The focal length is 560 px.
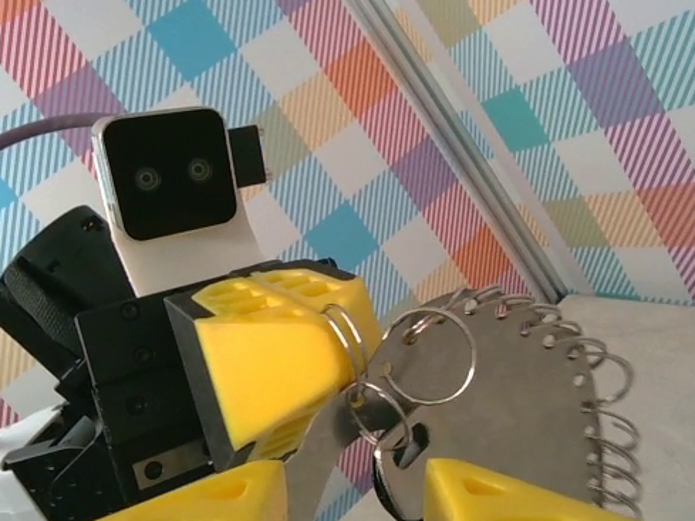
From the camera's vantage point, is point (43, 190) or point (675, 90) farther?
point (43, 190)

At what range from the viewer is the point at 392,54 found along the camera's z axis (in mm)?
848

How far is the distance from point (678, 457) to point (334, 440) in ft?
1.759

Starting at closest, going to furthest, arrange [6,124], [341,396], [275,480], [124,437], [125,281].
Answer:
[275,480], [341,396], [124,437], [125,281], [6,124]

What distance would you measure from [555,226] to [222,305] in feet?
2.590

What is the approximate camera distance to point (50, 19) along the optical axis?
70.6 centimetres

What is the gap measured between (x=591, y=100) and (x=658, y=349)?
309 millimetres

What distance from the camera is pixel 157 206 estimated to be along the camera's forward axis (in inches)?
7.43

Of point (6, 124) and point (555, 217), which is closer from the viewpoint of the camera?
point (6, 124)

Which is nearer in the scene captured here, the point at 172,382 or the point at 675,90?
the point at 172,382

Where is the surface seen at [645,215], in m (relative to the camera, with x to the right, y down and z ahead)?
(0.372, -0.056, 0.696)

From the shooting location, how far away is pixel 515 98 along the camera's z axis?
2.443 ft

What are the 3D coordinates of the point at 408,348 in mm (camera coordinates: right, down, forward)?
(15, 21, 135)

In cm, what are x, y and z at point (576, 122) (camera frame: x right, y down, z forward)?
(28.1, -16.9, 68.9)

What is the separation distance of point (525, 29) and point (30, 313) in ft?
2.022

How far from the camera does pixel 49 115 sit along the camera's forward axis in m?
0.705

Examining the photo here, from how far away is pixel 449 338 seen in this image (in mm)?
137

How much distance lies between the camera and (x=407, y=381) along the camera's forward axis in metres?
0.135

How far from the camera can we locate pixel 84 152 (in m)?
0.719

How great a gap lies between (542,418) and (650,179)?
1.987 ft

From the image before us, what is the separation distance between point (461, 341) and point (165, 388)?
0.103 metres

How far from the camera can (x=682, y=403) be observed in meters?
0.581

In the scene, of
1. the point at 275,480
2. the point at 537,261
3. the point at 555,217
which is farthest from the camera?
the point at 537,261
